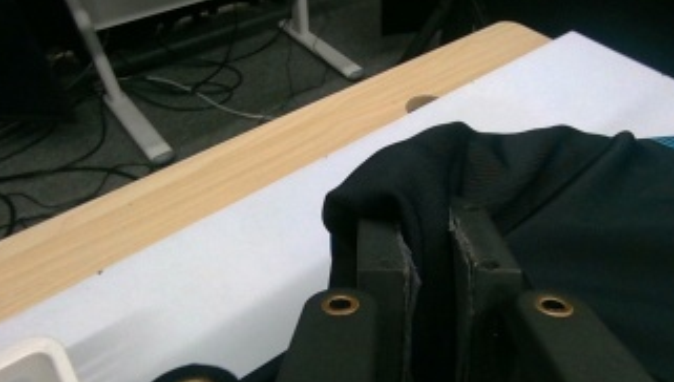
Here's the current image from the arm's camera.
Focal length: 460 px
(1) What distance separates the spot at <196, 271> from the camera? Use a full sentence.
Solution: In this image, the depth of the spot at <196, 271> is roughly 13 in.
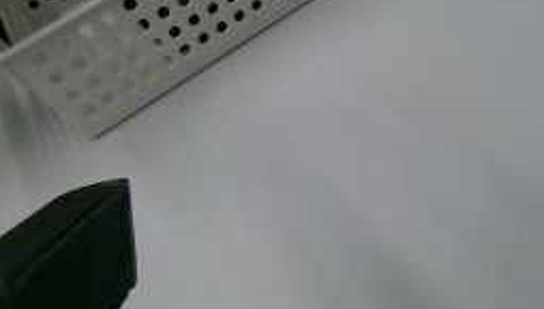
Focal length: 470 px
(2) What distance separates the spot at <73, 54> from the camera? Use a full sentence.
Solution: In this image, the depth of the spot at <73, 54> is roughly 11 in.
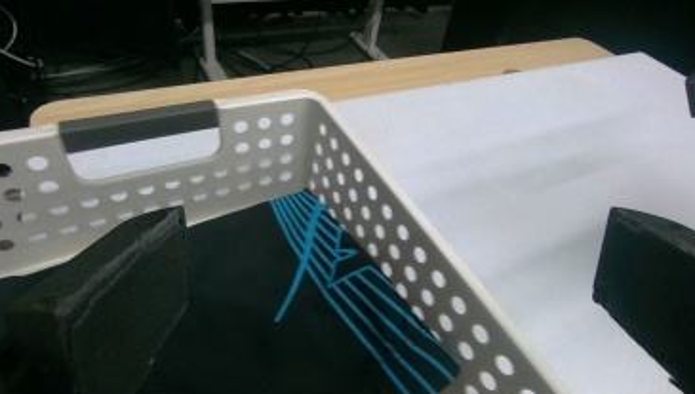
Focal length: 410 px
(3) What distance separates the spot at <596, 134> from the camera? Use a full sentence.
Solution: In this image, the depth of the spot at <596, 134> is roughly 17 in.
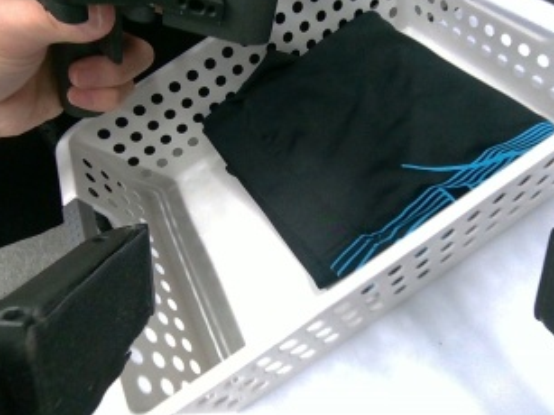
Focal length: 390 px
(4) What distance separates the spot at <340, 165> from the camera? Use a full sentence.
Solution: In this image, the depth of the spot at <340, 165> is roughly 10 in.
